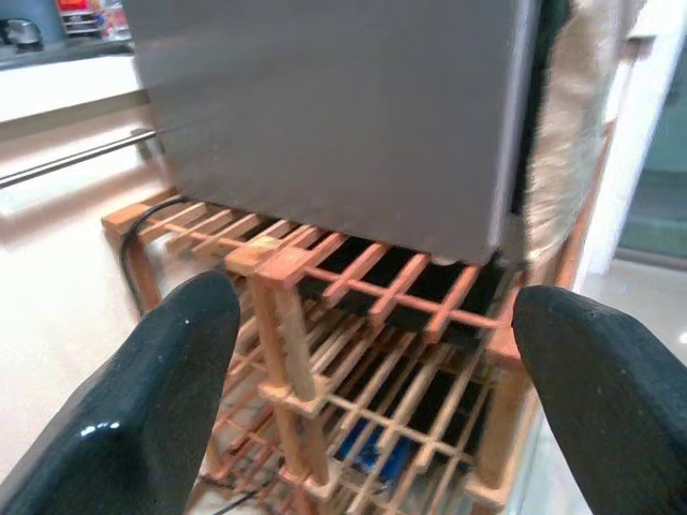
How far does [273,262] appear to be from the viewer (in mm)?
413

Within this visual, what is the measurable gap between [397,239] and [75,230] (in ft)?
1.250

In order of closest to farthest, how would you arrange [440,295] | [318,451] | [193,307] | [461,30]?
[193,307] → [461,30] → [440,295] → [318,451]

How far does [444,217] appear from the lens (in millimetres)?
370

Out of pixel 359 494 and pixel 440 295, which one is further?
pixel 359 494

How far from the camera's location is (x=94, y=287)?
548mm

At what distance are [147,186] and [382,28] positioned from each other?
400mm

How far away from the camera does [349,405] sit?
1.645ft

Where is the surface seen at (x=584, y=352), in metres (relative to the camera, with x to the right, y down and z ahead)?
(0.041, 0.016, 0.075)

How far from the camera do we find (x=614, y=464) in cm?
6.7

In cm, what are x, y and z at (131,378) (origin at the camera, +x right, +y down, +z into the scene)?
(-3.0, 1.7, 6.1)

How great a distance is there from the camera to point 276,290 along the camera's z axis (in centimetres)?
40.4

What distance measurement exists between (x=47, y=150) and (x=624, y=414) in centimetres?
55.5

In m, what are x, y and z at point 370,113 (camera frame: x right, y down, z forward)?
(0.018, -0.118, 0.355)

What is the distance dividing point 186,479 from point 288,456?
586 mm

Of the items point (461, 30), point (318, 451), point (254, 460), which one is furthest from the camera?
point (254, 460)

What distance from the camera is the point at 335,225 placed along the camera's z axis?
17.75 inches

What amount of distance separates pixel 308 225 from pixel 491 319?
0.710 feet

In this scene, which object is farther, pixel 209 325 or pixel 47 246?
pixel 47 246

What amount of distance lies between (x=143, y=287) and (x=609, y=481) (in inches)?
23.49

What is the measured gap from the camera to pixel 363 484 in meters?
0.627

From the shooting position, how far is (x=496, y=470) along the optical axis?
398 millimetres

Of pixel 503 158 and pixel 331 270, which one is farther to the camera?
pixel 331 270
